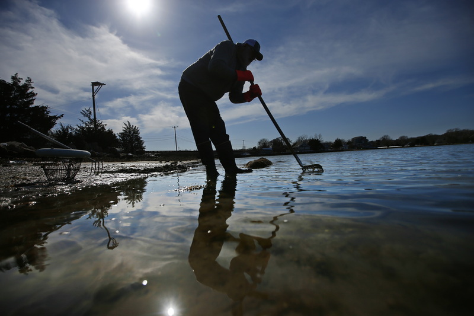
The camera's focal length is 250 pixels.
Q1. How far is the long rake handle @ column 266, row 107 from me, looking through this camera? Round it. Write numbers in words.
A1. Two hundred ninety-eight centimetres.

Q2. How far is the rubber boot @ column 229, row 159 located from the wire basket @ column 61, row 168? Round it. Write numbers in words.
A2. One hundred sixty-three centimetres.

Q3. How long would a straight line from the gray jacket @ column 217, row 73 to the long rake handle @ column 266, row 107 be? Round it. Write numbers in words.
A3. Ninety-three centimetres.

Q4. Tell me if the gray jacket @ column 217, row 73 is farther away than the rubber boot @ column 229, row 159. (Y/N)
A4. N.

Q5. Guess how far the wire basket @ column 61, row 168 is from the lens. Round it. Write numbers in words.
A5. Two hundred forty-seven centimetres.

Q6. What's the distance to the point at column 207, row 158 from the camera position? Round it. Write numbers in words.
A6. Two hundred forty-four centimetres.

